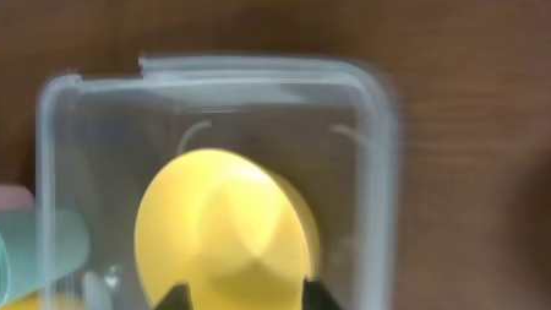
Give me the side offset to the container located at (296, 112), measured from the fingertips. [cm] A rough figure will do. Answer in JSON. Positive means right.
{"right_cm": 4}
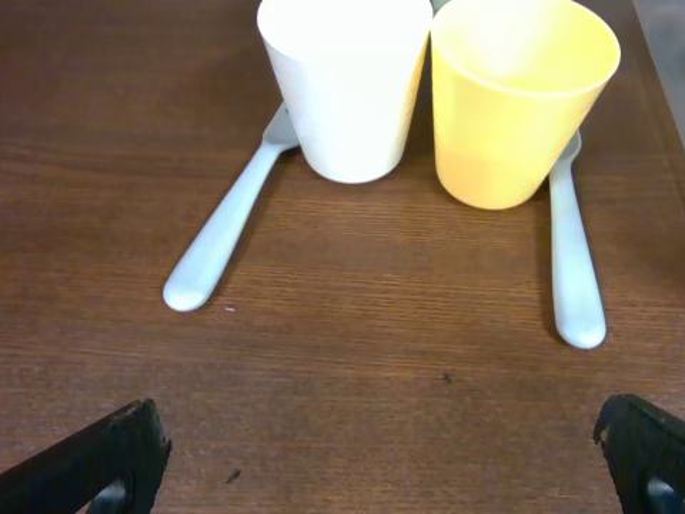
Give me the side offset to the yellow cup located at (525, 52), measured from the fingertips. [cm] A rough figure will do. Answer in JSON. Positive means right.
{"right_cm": 7}
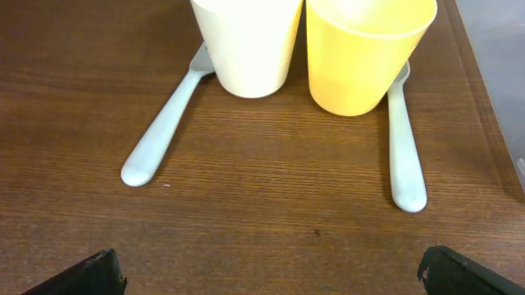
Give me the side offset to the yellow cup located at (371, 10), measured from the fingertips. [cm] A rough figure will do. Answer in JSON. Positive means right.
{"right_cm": 7}
